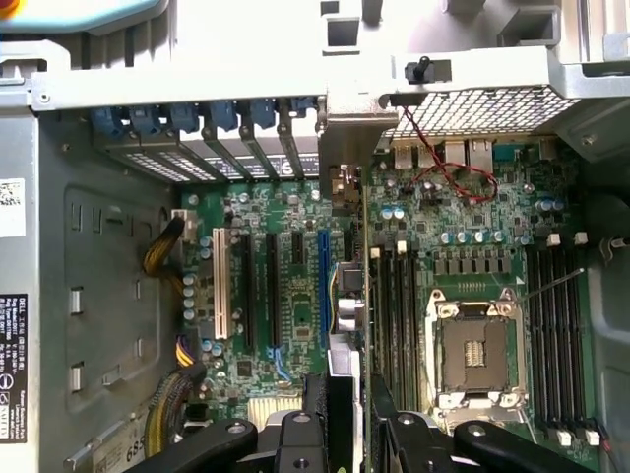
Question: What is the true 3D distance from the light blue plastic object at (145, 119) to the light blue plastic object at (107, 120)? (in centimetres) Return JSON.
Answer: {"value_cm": 1.9}

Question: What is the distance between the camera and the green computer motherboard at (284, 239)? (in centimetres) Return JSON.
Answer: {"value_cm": 31.4}

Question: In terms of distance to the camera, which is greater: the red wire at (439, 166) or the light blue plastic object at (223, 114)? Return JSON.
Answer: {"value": "red wire"}

